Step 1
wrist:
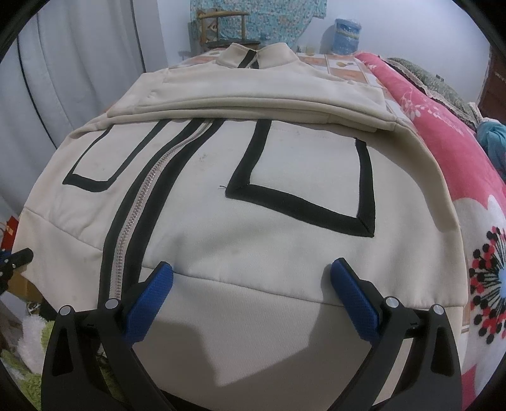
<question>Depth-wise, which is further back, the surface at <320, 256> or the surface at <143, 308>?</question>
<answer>the surface at <320, 256></answer>
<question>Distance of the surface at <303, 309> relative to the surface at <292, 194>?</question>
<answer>~7.9 centimetres</answer>
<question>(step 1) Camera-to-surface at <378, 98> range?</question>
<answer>~23.3 centimetres</answer>
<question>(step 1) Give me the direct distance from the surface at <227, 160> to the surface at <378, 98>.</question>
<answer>~28.1 centimetres</answer>
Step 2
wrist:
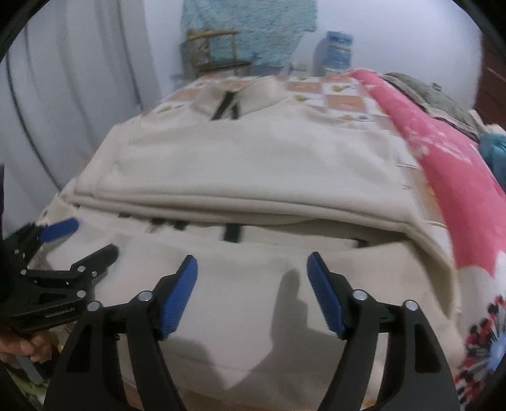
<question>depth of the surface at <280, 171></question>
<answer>~18.1 centimetres</answer>
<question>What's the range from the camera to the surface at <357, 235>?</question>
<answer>~15.0 centimetres</answer>
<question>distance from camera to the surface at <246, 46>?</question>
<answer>~142.1 centimetres</answer>
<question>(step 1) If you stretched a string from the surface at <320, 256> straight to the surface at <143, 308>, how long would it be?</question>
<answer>~10.1 centimetres</answer>
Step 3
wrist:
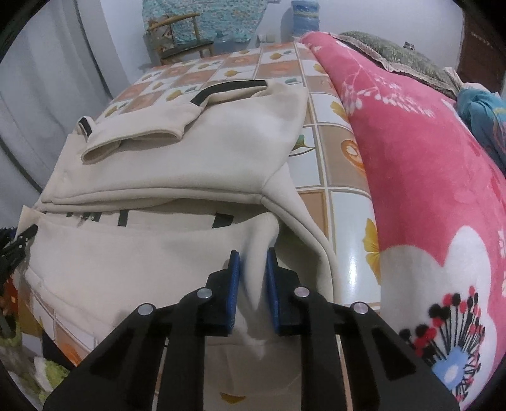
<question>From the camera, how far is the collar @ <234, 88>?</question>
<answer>~23.6 centimetres</answer>
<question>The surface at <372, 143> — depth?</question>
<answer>~18.0 centimetres</answer>
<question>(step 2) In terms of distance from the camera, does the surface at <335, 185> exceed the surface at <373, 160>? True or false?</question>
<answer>false</answer>
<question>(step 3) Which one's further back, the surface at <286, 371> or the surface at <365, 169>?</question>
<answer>the surface at <365, 169></answer>
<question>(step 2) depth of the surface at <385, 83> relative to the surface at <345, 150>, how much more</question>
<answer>~21.8 centimetres</answer>
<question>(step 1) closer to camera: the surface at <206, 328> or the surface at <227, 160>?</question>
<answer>the surface at <206, 328></answer>
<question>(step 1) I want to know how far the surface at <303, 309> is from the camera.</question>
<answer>~9.6 centimetres</answer>
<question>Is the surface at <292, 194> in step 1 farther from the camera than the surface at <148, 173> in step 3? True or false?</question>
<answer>false</answer>
